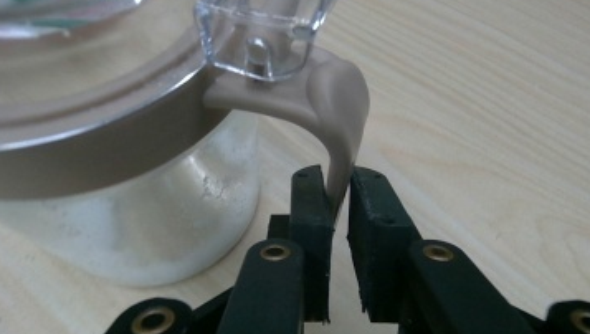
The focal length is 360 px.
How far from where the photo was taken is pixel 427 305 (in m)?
0.059

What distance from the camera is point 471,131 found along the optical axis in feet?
0.584

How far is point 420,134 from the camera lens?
174mm

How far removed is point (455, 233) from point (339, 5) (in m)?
0.150

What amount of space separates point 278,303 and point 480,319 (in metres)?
0.030

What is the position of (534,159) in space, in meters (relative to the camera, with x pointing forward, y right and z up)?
(0.172, 0.118, 0.004)

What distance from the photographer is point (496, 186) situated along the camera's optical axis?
0.534ft

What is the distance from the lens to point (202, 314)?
6.2 cm

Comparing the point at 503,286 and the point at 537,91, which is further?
the point at 537,91

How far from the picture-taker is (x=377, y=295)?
0.247 ft

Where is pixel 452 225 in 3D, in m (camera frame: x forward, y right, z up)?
(0.151, 0.067, -0.025)

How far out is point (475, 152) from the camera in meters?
0.172

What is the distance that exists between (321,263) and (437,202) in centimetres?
10.0

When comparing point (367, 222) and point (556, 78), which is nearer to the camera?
point (367, 222)

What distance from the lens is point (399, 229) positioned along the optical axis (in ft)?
0.239

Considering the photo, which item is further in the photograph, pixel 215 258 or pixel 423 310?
pixel 215 258

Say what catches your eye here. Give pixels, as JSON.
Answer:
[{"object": "clear jar", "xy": [104, 141]}]
